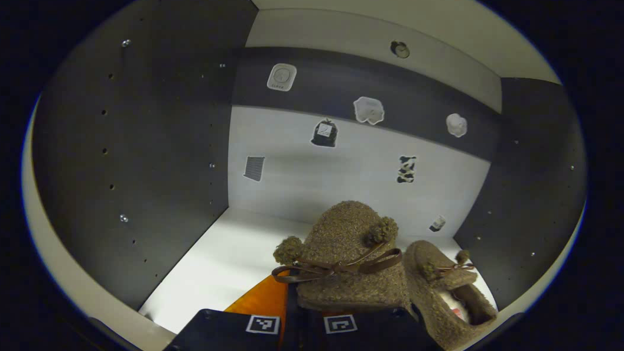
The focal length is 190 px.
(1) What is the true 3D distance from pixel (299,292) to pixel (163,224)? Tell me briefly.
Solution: ~164 millimeters
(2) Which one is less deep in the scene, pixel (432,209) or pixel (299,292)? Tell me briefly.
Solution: It's pixel (299,292).
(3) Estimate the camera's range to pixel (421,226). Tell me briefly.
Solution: Estimated at 330 millimeters.
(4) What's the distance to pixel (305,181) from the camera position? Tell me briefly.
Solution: 295 millimeters from the camera.
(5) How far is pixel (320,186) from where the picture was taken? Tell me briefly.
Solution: About 297 millimeters.
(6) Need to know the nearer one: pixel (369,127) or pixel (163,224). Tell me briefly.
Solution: pixel (163,224)
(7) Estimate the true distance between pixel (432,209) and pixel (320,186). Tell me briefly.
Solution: ~228 millimeters
